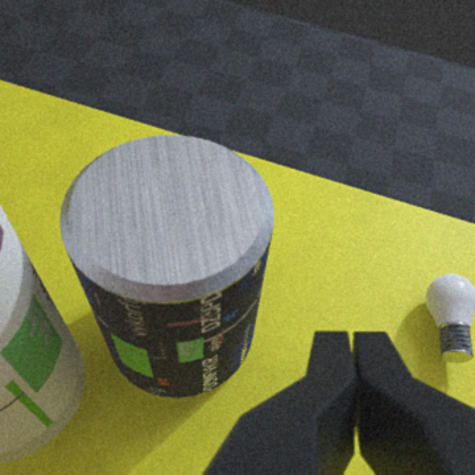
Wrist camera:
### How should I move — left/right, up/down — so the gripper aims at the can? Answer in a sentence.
The sideways and vertical offset from the gripper's axis to the can is 2 in to the left and 1 in up.

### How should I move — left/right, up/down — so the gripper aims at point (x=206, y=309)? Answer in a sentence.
The sideways and vertical offset from the gripper's axis to point (x=206, y=309) is 2 in to the left and 0 in up.

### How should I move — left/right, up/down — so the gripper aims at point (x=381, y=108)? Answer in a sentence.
The sideways and vertical offset from the gripper's axis to point (x=381, y=108) is 2 in to the right and 4 in up.

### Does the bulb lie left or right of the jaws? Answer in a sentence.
Compared with the jaws, the bulb is off to the right.

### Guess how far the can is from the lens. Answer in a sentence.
From the lens, the can is about 6 in away.

